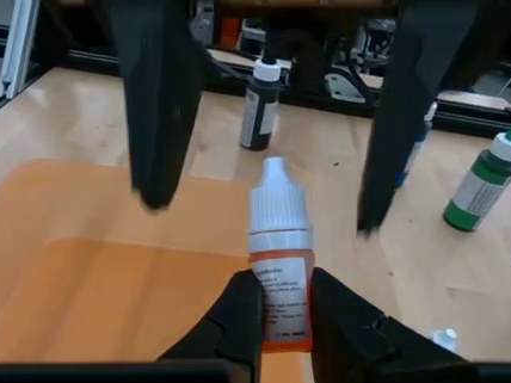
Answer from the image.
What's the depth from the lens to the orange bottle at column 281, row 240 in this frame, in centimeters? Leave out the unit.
9.5
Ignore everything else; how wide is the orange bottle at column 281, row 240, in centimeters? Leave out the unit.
1.6
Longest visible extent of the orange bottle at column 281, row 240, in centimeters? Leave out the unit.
5.0
